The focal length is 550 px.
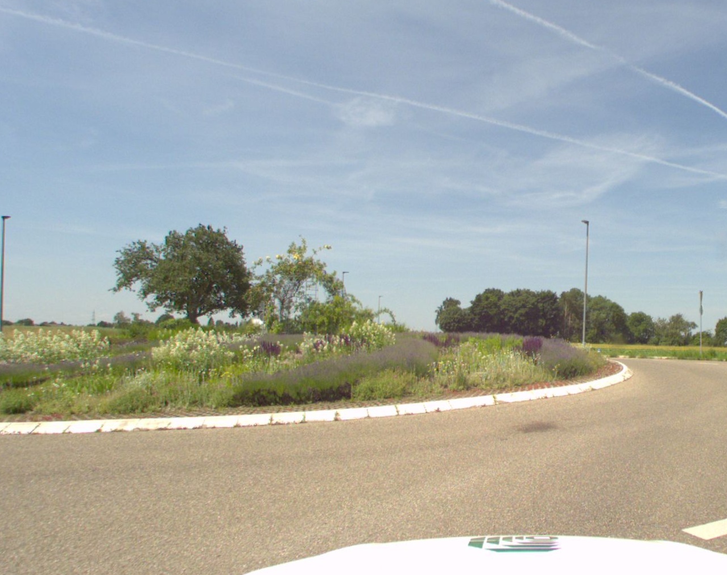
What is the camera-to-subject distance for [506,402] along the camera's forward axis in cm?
1033

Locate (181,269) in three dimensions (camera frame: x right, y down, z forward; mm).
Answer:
(-16576, -1452, 60060)

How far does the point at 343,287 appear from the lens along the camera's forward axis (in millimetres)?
19984

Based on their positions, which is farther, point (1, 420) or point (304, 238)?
point (304, 238)

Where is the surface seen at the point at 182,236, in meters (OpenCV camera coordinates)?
(-17.01, -4.82, 62.40)

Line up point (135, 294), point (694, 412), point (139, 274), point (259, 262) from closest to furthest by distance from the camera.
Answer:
point (694, 412)
point (259, 262)
point (139, 274)
point (135, 294)

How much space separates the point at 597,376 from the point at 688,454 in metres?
7.53

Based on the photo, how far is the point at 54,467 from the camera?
23.7 feet

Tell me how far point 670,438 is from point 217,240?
5871cm

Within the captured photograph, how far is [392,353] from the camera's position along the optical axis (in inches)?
509

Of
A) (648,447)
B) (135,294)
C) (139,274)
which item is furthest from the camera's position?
(135,294)

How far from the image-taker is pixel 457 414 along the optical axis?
9.33 metres

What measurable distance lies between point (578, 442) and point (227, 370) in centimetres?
767

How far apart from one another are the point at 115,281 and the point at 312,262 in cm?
4704

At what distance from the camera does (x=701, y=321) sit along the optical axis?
27.3m

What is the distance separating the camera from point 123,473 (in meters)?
6.75

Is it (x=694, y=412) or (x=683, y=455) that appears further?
(x=694, y=412)

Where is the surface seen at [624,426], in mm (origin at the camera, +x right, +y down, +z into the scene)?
(3909, 2073, 7559)

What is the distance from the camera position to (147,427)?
9.61 m

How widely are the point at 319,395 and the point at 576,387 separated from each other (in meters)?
5.53

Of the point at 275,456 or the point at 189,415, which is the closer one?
the point at 275,456

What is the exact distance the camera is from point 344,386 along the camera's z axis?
35.9 ft

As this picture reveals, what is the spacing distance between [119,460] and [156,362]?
6281 millimetres
